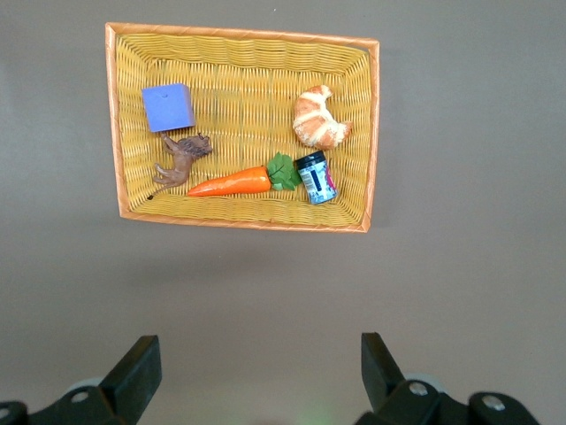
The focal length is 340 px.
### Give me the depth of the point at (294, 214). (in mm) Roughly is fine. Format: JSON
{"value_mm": 561}

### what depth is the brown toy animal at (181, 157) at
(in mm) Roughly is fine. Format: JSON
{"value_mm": 551}

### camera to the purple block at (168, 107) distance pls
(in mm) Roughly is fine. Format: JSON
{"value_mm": 503}

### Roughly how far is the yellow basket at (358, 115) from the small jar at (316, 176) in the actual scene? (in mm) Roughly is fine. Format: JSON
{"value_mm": 116}

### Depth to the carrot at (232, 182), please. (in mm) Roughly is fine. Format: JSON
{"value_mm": 559}

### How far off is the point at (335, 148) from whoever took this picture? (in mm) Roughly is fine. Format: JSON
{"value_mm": 569}

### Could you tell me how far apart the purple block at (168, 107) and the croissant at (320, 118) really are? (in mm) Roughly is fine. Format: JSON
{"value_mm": 228}

